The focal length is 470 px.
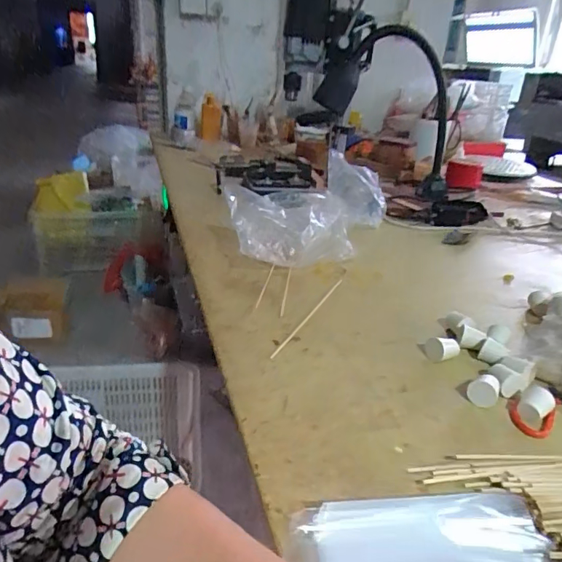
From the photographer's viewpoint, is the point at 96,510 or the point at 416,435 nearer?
the point at 96,510

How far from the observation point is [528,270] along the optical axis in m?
0.846

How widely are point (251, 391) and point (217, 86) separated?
1173 mm

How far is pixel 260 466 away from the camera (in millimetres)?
401

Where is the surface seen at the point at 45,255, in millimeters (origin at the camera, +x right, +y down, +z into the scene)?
(-934, -103, 1868)

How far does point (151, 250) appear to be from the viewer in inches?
69.40

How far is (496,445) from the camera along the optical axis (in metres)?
0.437

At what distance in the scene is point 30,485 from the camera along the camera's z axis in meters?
0.273

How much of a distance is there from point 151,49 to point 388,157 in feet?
5.983

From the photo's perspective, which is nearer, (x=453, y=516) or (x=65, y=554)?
(x=65, y=554)

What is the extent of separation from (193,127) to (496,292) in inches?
40.33

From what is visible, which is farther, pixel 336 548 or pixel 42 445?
pixel 336 548

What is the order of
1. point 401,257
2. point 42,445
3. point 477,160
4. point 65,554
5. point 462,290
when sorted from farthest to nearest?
1. point 477,160
2. point 401,257
3. point 462,290
4. point 65,554
5. point 42,445

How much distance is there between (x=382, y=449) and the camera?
433 millimetres

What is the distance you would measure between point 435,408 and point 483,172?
1.083 m

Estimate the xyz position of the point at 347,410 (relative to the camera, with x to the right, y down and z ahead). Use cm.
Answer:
(6.8, 13.2, 48.1)

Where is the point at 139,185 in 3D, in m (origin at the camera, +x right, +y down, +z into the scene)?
(-0.719, -0.486, 2.393)

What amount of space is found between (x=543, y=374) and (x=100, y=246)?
5.493ft

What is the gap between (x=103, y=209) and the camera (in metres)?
1.878

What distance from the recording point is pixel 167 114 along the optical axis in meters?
1.360

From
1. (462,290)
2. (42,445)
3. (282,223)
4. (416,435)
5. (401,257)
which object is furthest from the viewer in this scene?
(401,257)

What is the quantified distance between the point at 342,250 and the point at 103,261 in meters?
1.349

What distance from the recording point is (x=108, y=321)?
1.945m
